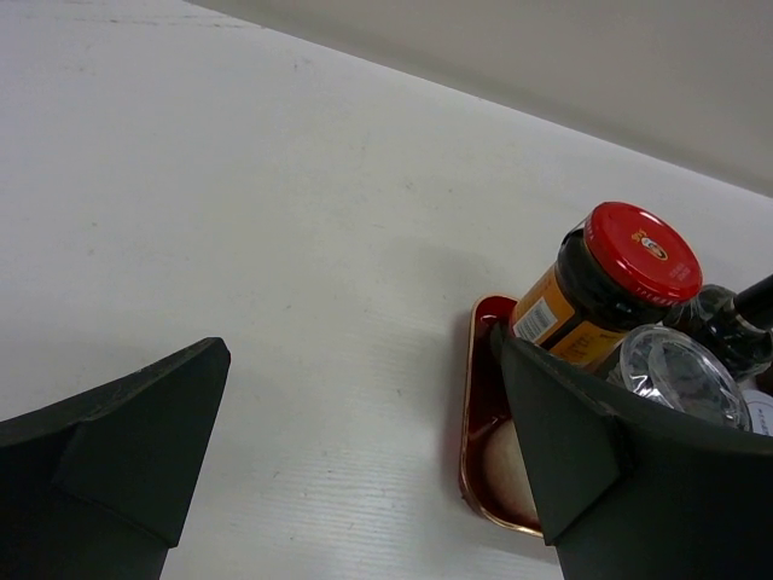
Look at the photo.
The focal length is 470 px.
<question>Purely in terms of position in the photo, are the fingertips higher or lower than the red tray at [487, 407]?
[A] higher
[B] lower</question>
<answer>A</answer>
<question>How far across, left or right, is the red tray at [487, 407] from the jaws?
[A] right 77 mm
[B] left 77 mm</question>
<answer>A</answer>
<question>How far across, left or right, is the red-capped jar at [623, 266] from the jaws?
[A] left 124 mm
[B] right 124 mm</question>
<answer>B</answer>
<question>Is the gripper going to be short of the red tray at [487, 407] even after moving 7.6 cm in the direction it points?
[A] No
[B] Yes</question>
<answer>A</answer>
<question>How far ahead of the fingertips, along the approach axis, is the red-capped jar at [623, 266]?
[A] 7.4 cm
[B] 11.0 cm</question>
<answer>A</answer>
